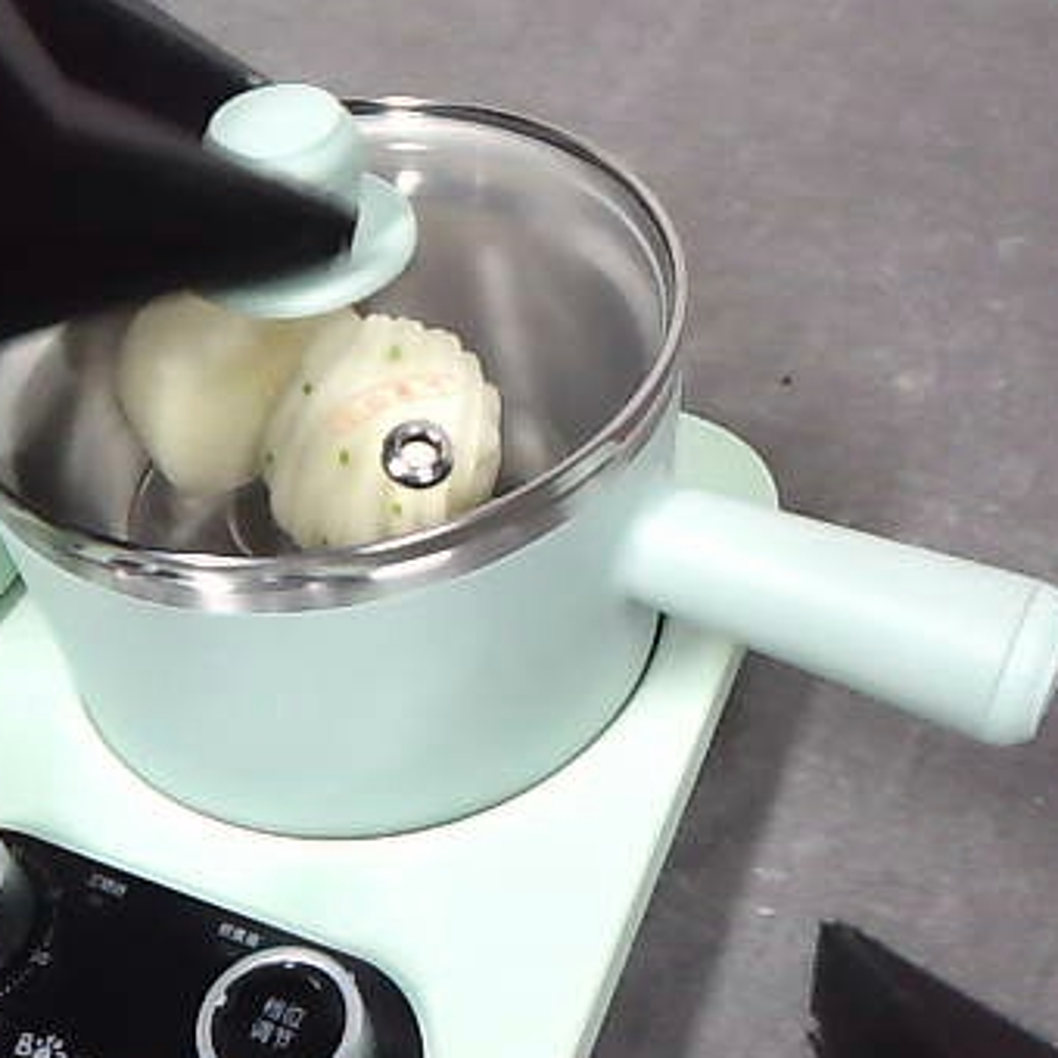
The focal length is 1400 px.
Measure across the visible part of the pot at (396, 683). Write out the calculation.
Physical size ≈ 16.0 cm
Opposite edges: (452, 107), (549, 772)
Size in pixels = sqrt((549 - 452)^2 + (772 - 107)^2) = 672 px
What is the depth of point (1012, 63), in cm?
60.4
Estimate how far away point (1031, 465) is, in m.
0.45
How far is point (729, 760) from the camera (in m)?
0.39
